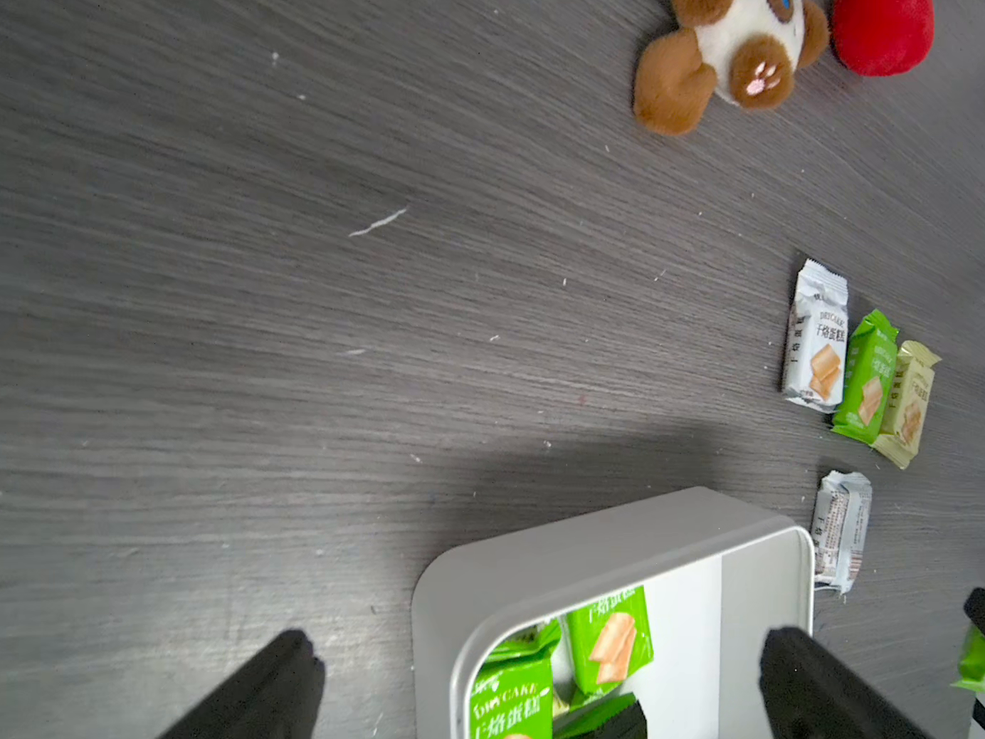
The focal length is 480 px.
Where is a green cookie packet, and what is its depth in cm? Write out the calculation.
Pixel: (872, 348)
Edges: (855, 438), (880, 313)
Apparent size = sqrt((880 - 855)^2 + (438 - 313)^2) = 127 px
True size ≈ 8.4 cm
Depth = focal length * true size / apparent size = 480 * 8.4 / 127 = 31.7 cm
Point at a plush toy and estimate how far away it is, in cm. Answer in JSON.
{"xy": [754, 31], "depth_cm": 21.8}
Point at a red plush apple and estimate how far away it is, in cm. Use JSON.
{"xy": [882, 7], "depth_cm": 27.9}
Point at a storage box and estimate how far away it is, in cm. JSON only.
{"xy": [701, 544], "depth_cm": 20.0}
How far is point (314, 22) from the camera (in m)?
0.163
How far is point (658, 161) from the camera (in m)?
0.241
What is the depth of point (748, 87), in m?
0.224
